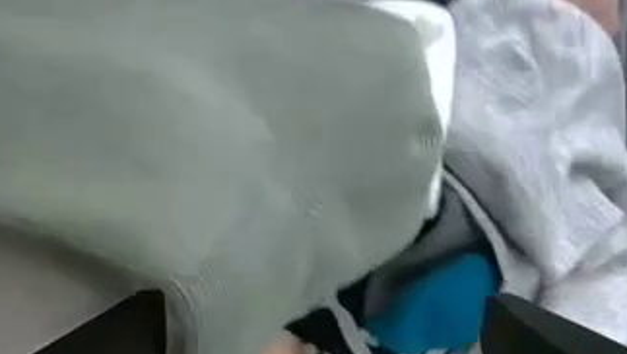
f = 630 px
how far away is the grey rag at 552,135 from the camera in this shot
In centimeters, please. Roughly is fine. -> ~20 cm
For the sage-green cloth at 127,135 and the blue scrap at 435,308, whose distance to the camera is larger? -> the blue scrap
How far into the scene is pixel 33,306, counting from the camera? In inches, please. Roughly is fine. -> ~7 in
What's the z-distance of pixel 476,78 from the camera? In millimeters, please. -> ~205 mm
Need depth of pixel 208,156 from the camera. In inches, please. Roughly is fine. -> ~6 in
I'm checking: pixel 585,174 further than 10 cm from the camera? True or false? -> true
